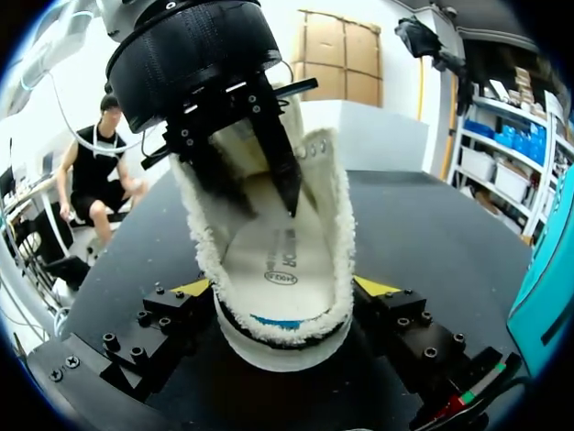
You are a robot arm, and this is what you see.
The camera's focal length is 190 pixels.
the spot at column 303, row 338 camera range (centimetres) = 6
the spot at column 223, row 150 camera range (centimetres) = 14
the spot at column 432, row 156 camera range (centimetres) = 159
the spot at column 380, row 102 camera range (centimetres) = 135
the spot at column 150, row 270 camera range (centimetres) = 13
